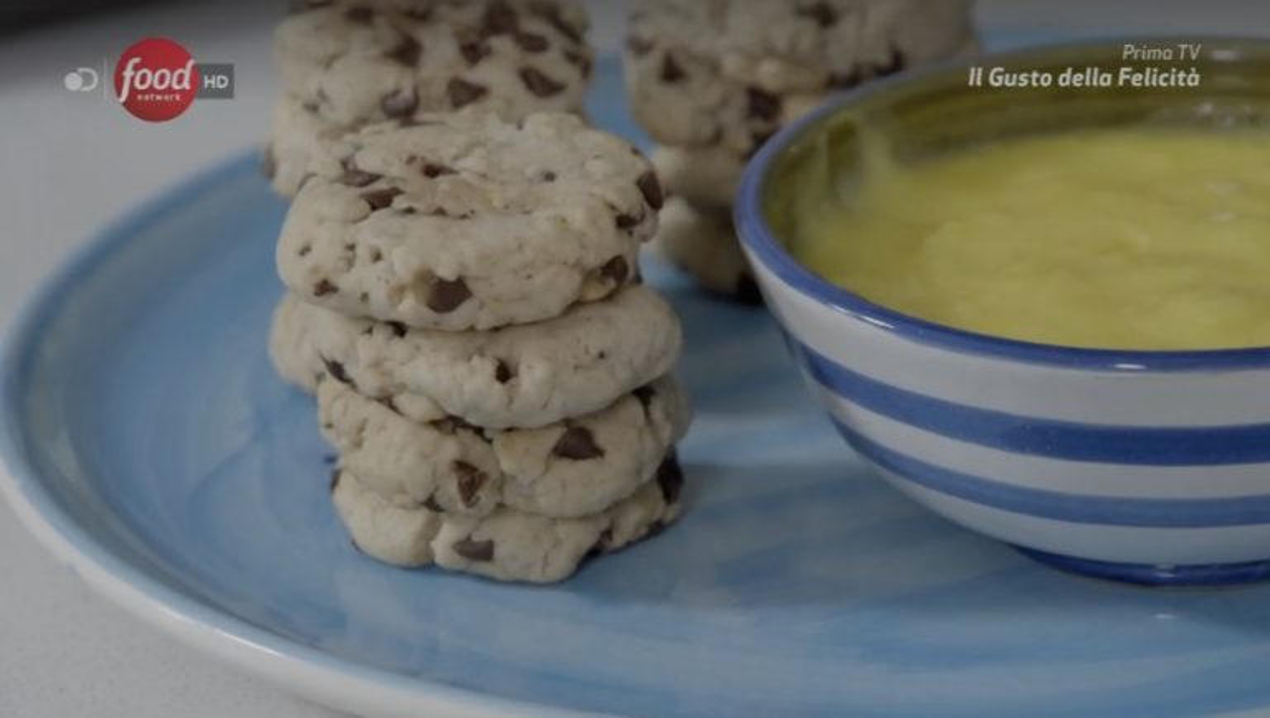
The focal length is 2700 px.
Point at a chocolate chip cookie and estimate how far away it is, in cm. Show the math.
Pixel: (506, 454)
Edges: (341, 454), (682, 437)
Size in pixels = sqrt((682 - 341)**2 + (454 - 437)**2) = 341 px
Actual size ~ 5.9 cm
Depth = focal length * actual size / size in pixels = 2700 * 5.9 / 341 = 46.7 cm
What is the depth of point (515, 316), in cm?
45.6
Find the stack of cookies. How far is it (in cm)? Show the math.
Pixel: (486, 343)
Edges: (424, 118), (549, 578)
Size in pixels = sqrt((549 - 424)**2 + (578 - 118)**2) = 477 px
Actual size ~ 8.2 cm
Depth = focal length * actual size / size in pixels = 2700 * 8.2 / 477 = 46.4 cm
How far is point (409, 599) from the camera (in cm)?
46.9
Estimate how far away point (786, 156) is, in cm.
50.5
